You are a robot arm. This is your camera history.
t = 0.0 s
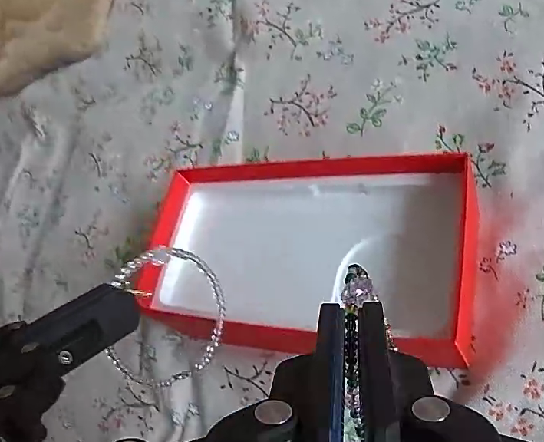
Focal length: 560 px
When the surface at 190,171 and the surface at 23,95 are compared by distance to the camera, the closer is the surface at 190,171.
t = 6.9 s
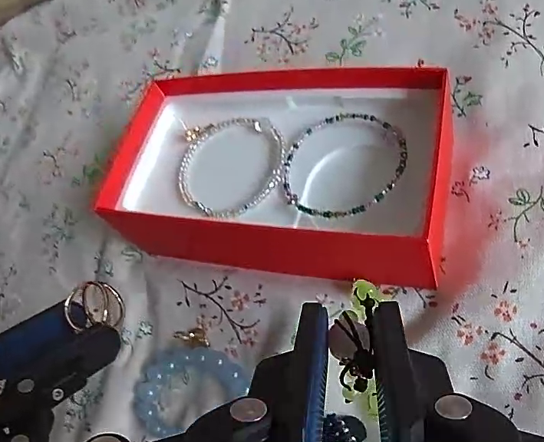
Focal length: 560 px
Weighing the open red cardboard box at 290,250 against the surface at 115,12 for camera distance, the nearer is the open red cardboard box at 290,250.
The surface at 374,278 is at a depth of 0.223 meters.
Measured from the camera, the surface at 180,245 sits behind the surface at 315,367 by 0.180 meters.
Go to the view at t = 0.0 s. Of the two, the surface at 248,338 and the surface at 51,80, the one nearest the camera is the surface at 248,338.
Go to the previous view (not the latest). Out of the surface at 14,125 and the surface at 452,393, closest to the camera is the surface at 452,393.
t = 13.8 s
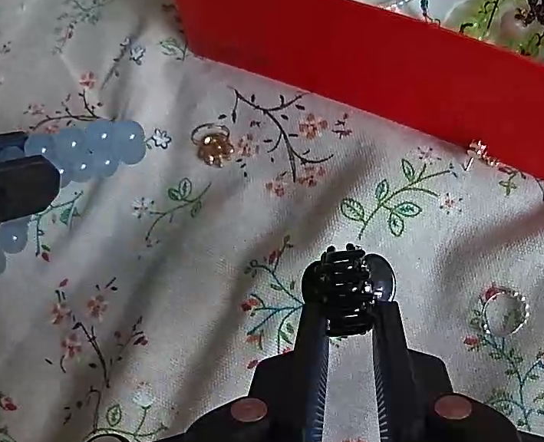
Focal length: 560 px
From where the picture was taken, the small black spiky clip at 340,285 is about 0.099 meters away.
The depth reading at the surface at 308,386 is 0.074 meters.
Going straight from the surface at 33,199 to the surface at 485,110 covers 0.154 meters.
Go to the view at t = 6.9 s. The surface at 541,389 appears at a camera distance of 0.176 meters.
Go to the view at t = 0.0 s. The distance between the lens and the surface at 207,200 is 0.298 meters.
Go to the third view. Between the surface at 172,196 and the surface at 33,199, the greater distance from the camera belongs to the surface at 172,196.
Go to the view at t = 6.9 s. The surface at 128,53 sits 0.392 meters from the camera.
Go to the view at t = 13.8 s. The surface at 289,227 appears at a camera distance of 0.177 meters.
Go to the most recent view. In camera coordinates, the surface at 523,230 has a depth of 0.156 meters.
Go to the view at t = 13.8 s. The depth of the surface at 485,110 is 0.151 meters.
